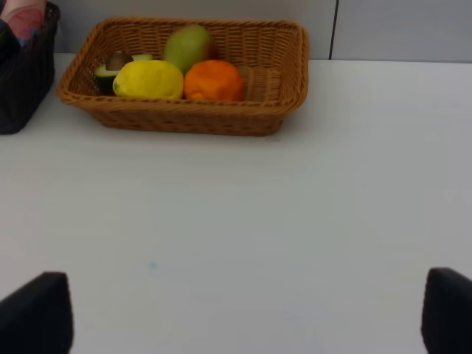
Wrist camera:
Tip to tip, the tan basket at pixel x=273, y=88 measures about 29.7 centimeters.
